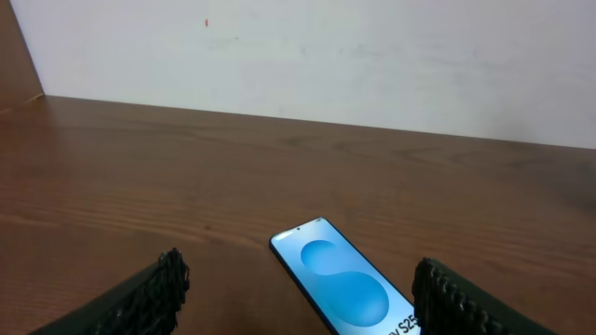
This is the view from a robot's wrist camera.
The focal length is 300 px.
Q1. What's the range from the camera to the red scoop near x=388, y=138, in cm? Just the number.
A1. No red scoop visible

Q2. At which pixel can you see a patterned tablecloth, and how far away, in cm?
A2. Not in the image

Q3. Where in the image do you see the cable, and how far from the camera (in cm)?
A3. No cable visible

Q4. Point to the white wall.
A4. x=307, y=56

